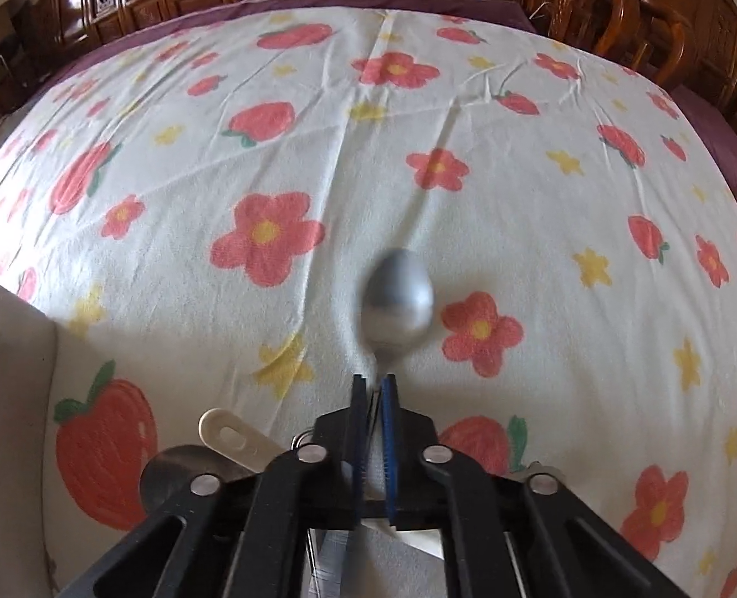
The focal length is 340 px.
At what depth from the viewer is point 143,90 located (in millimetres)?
248

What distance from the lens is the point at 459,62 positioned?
0.24 m

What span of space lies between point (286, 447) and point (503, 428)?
0.09m

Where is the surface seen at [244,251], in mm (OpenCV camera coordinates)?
(-60, -23, 156)

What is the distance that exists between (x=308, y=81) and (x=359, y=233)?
15.7 centimetres

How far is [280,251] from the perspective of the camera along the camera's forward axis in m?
0.16

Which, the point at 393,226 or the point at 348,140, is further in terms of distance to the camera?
the point at 348,140

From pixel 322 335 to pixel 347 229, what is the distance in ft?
0.17

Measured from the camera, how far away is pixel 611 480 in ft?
0.35

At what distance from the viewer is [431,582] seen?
95 millimetres

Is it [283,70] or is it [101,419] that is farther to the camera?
[283,70]

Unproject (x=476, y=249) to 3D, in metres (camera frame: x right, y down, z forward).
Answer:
(0.051, -0.023, 0.154)

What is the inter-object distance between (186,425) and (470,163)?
197 mm

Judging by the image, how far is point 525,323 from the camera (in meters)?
0.14

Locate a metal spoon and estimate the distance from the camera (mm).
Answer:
(399, 299), 144 mm

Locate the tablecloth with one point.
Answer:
[265,114]

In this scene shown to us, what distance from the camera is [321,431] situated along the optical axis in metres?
0.09

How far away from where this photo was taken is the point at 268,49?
0.26 m

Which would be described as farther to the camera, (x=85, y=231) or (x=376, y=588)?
(x=85, y=231)
